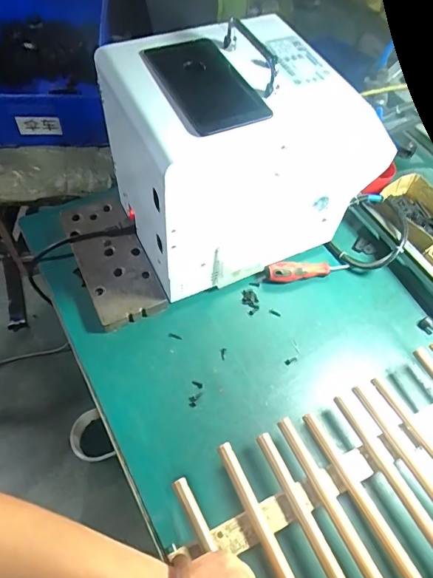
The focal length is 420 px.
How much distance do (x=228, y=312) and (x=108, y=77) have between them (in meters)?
0.360

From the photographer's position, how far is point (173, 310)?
64.6cm

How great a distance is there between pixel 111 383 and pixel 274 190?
0.347 m

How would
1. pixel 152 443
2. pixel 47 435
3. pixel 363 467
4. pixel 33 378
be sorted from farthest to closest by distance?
pixel 33 378 > pixel 47 435 > pixel 152 443 > pixel 363 467

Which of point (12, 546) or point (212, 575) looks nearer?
point (12, 546)

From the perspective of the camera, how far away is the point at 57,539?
34.3cm

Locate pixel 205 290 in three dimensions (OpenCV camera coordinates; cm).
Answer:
(-1.7, 0.2, 65.5)

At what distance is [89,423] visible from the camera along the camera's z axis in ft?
4.224

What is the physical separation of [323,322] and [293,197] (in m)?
0.209

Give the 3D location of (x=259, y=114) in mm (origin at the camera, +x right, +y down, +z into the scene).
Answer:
(46, -184, 443)

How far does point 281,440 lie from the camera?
1.817 ft

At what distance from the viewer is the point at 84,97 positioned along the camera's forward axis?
40.14 inches

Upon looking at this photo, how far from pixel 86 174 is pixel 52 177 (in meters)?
0.098

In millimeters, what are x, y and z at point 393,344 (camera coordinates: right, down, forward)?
(274, 85, 648)

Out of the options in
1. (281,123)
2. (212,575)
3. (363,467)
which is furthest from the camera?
(363,467)

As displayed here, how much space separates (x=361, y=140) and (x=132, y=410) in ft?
1.534

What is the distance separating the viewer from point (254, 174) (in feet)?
1.582

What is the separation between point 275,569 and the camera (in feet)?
1.436

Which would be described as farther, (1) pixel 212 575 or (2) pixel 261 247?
(2) pixel 261 247

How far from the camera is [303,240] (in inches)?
26.13

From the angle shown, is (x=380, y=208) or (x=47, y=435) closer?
(x=380, y=208)

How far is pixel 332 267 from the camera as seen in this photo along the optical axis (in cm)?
69.6

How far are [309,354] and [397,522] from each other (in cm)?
23.5
